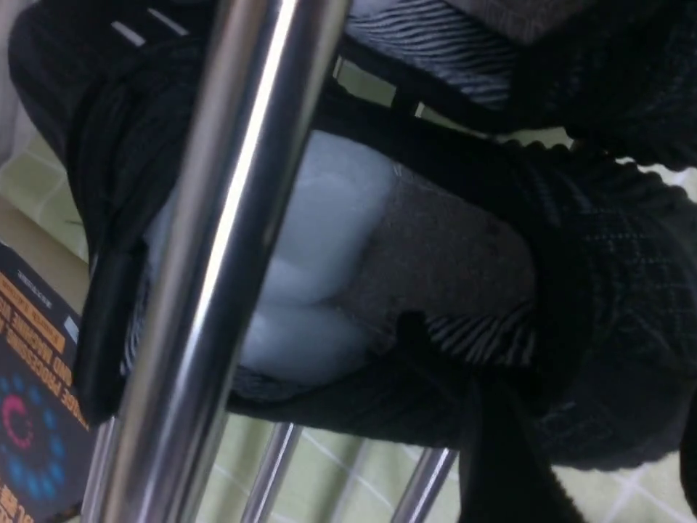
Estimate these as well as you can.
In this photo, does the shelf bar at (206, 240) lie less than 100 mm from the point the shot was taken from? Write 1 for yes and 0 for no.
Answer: 1
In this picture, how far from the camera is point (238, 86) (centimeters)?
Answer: 6.6 cm
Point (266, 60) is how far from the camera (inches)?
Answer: 2.5 in
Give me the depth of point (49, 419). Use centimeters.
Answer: 50.4 cm
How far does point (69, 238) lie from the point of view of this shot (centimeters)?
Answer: 47.0 cm
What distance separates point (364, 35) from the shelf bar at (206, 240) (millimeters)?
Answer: 73 mm
